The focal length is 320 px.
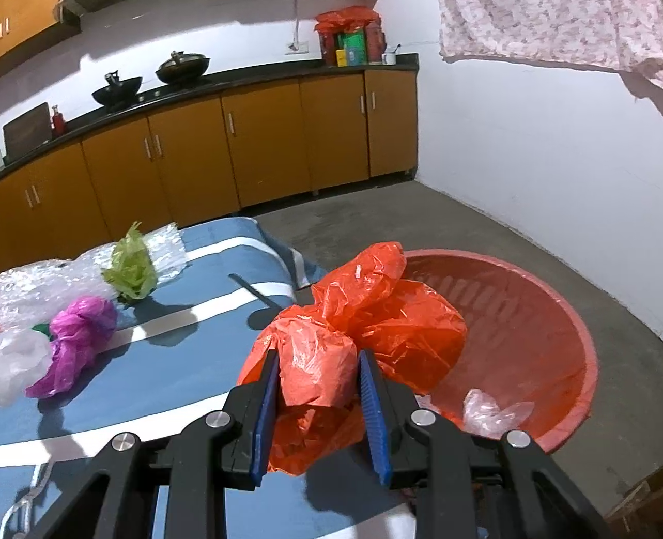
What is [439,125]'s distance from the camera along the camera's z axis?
1.678 meters

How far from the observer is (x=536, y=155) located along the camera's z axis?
1.151 meters

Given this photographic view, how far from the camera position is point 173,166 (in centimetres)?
143.0

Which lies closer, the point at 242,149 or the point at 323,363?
the point at 323,363

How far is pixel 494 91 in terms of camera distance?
122.0 cm

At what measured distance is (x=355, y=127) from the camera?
5.653ft

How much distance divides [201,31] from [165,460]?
2295 millimetres

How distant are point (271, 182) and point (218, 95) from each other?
0.570 meters

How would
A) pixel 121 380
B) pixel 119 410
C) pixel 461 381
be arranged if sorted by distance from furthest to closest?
1. pixel 461 381
2. pixel 121 380
3. pixel 119 410

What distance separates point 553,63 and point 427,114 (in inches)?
37.14

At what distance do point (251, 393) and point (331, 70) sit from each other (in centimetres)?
180.2

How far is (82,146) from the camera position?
114.6cm

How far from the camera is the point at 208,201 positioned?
160.9 centimetres

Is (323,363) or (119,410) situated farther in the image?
(119,410)

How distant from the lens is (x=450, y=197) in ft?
5.944

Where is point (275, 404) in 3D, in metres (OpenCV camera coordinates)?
(-0.018, 0.043, 0.094)

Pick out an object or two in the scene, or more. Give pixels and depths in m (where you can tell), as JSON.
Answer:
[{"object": "orange-red bag", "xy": [358, 325], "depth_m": 0.119}, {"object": "red basin", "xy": [554, 335], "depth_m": 0.285}, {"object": "small clear scrap", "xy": [492, 410]}]

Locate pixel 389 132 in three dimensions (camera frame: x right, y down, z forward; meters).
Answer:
(0.359, -0.847, 1.814)
